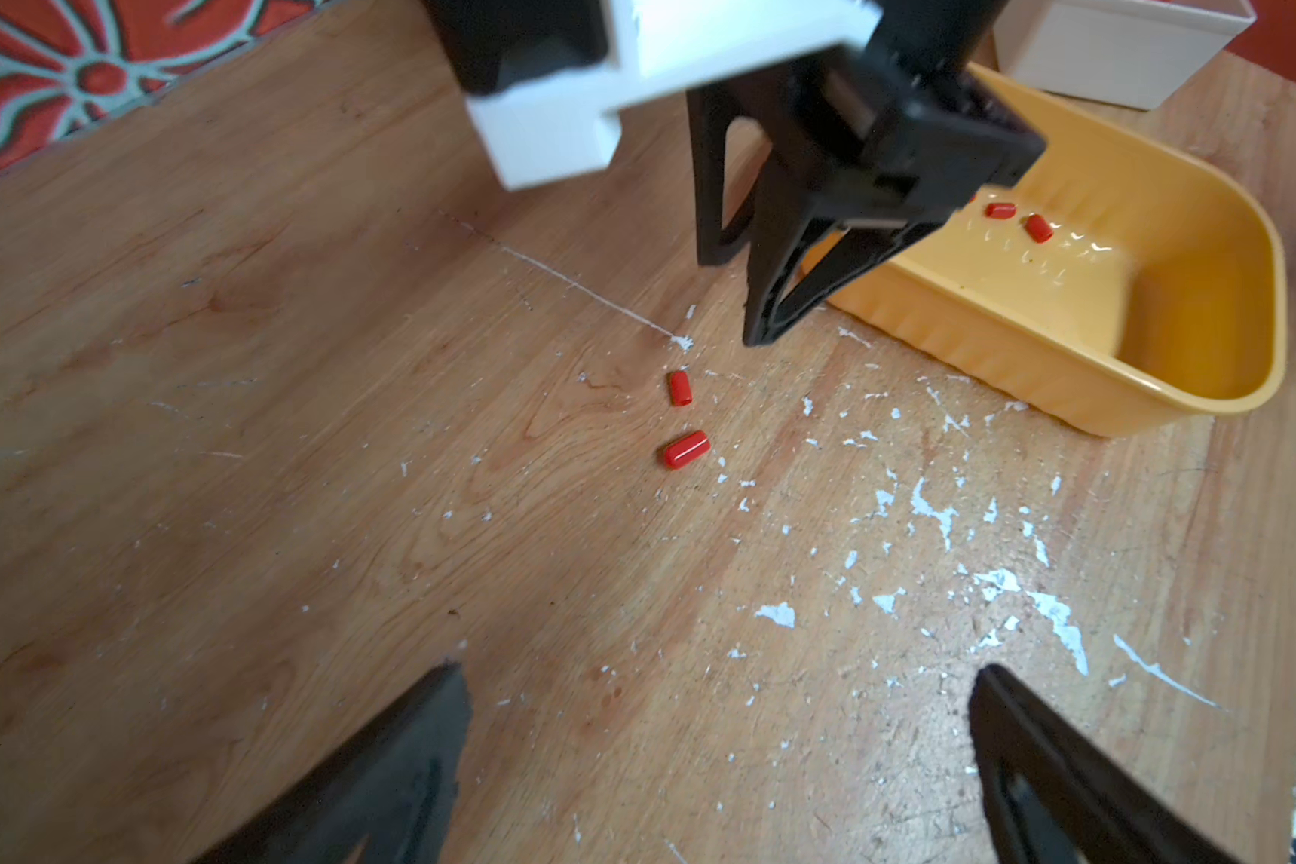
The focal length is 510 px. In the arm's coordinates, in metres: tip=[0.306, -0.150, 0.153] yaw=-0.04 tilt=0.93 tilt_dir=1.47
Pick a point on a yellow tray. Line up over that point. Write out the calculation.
Yellow tray: pixel (1122, 323)
Going straight down, the gripper lands at: (685, 677)
Gap right in the image ≈ 0.273 m
Gap up in the image ≈ 0.187 m
Image right, in the arm's axes = (cos(yaw), sin(yaw)) = (cos(-0.04), sin(-0.04)) = (0.999, -0.040)
Image up, in the arm's axes = (-sin(yaw), cos(yaw)) = (0.040, 0.999)
Move = gap right × image right + gap up × image up = 0.273 × (0.999, -0.040) + 0.187 × (0.040, 0.999) = (0.280, 0.176) m
New position = tip + move = (0.306, -0.150) + (0.280, 0.176) = (0.586, 0.026) m
Length of the move = √(0.280² + 0.176²) = 0.331 m
Lined up to begin with (within 0.02 m)? 0.331 ≥ 0.02, so no
